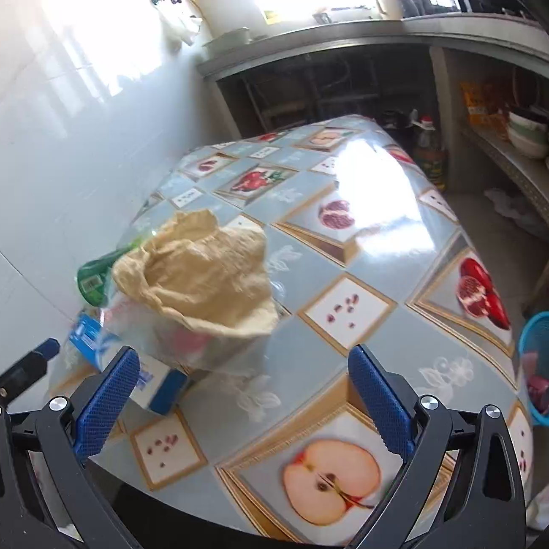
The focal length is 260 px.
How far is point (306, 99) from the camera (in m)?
1.241
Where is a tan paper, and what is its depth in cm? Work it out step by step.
Location: (201, 273)
Edge pixels: (139, 247), (271, 296)
Size in pixels = sqrt((271 - 139)^2 + (296 - 247)^2) = 141 px
Physical size: about 11.8 cm
Depth = focal length * physical size / size in pixels = 260 * 11.8 / 141 = 21.8 cm
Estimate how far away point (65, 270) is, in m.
0.406
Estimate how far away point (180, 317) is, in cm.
18.3
